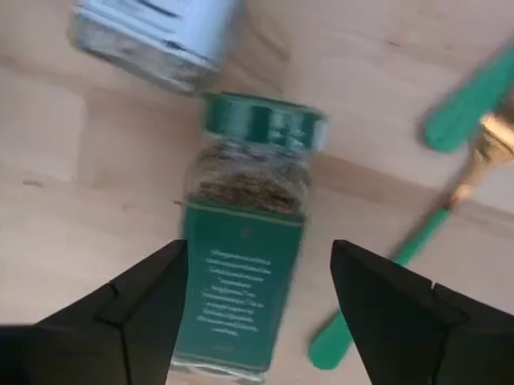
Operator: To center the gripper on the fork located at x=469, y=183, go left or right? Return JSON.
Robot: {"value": "right"}
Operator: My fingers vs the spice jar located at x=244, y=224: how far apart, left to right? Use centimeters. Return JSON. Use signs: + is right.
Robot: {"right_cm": -0.6}
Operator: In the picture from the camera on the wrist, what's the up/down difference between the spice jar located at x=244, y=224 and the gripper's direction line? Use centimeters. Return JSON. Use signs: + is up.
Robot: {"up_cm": 0.9}
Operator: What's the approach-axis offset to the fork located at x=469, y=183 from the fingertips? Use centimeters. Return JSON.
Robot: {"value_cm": 4.0}
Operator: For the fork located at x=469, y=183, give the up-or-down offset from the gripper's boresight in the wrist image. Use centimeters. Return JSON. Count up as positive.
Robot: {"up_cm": 1.1}
